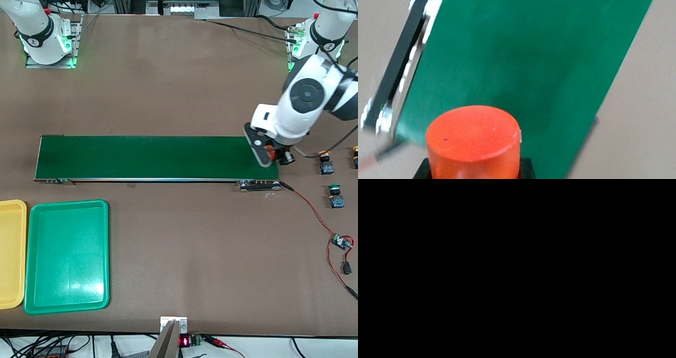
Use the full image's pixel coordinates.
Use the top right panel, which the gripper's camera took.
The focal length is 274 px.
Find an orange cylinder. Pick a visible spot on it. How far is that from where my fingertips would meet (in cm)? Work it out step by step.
Where the fingertips would meet: at (477, 172), depth ≈ 16.4 cm
Orange cylinder: at (473, 159), depth ≈ 11.4 cm
Ahead = object depth − fingertip depth = 11.4 − 16.4 = -5.0 cm
Right of the fingertips ≈ 0.1 cm
Down from the fingertips ≈ -2.5 cm
Total distance = √(ahead² + right² + down²) = √((-5.0)² + 0.1² + (-2.5)²) = 5.6 cm
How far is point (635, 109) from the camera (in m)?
0.298
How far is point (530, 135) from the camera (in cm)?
22.6
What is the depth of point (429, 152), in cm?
12.4
